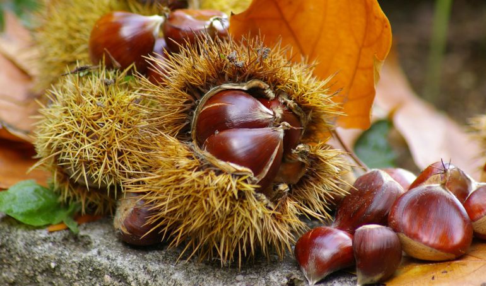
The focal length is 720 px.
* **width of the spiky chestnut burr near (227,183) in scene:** 8 cm.
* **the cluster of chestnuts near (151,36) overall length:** 6 cm.
